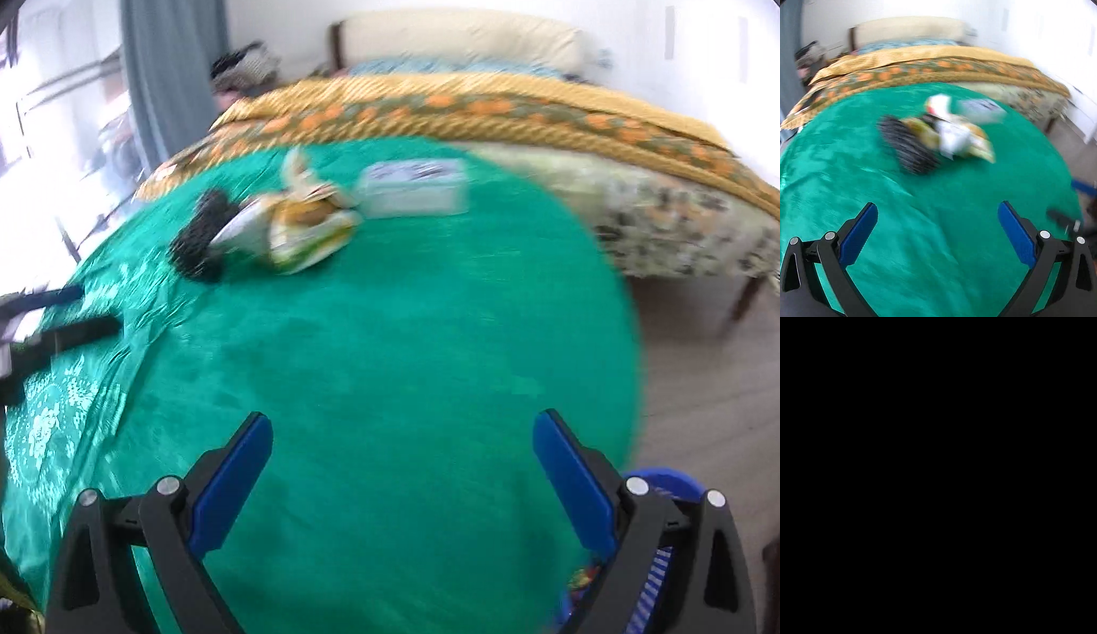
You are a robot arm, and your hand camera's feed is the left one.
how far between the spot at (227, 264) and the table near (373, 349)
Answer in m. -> 0.162 m
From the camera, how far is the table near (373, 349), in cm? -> 17.6 cm
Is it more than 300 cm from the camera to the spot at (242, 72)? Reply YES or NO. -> NO
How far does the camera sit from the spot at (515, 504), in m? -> 0.111 m
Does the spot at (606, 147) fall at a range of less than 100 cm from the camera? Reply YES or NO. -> YES
